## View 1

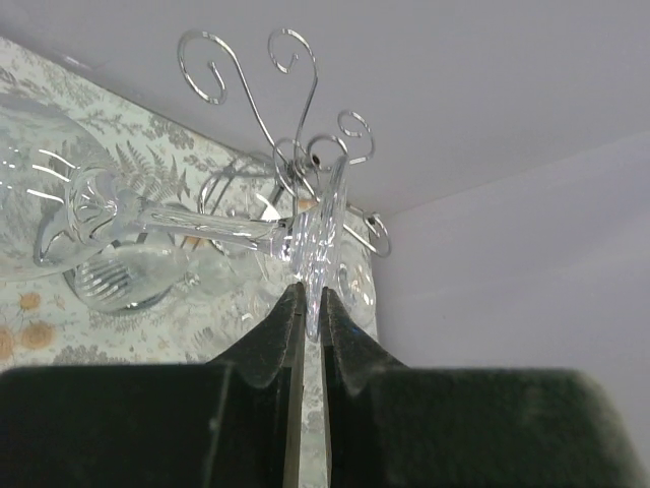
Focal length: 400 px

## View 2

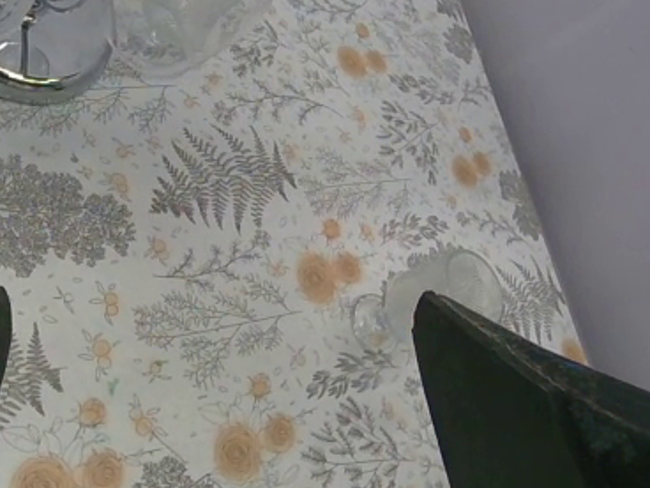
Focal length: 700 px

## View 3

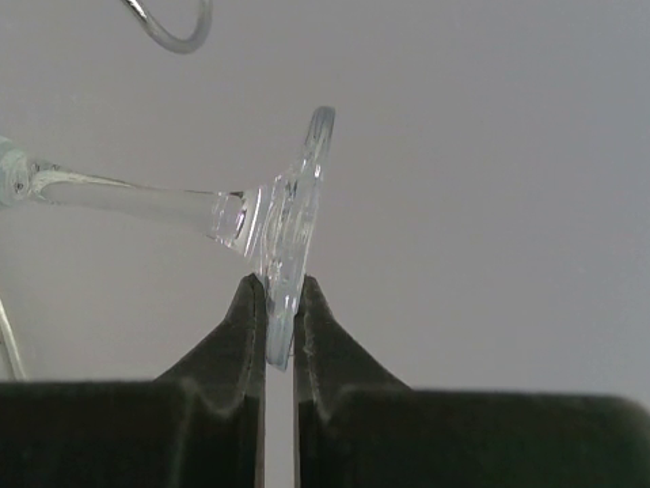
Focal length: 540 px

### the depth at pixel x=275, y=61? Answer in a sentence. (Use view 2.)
By my estimate, pixel x=275, y=61 is 0.672 m from the camera.

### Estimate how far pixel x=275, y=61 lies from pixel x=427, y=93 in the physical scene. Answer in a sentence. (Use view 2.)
The distance of pixel x=427, y=93 from pixel x=275, y=61 is about 0.220 m.

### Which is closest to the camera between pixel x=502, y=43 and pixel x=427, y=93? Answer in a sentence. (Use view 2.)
The nearer to the camera, of pixel x=502, y=43 and pixel x=427, y=93, is pixel x=427, y=93.

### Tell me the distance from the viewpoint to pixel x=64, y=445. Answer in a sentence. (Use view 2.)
The camera is separated from pixel x=64, y=445 by 0.426 m.

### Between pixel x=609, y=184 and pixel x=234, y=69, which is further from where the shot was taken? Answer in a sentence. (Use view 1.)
Of pixel x=234, y=69 and pixel x=609, y=184, the one farther from the camera is pixel x=609, y=184.

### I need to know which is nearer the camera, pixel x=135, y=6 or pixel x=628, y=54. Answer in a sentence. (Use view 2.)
Of pixel x=628, y=54 and pixel x=135, y=6, the one nearer the lens is pixel x=135, y=6.

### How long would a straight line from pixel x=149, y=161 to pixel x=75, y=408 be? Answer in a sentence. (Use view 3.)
As the crow flies, pixel x=149, y=161 to pixel x=75, y=408 is 0.390 m.

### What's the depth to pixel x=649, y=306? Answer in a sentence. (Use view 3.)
Along the camera's viewing axis, pixel x=649, y=306 is 0.358 m out.

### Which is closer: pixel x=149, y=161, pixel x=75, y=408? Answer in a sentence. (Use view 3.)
Comparing how far pixel x=149, y=161 and pixel x=75, y=408 are from the camera, the nearer is pixel x=75, y=408.

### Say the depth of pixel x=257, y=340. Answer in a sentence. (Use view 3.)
Along the camera's viewing axis, pixel x=257, y=340 is 0.097 m out.

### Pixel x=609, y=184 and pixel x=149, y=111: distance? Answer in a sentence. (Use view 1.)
The real-world distance between pixel x=609, y=184 and pixel x=149, y=111 is approximately 0.831 m.

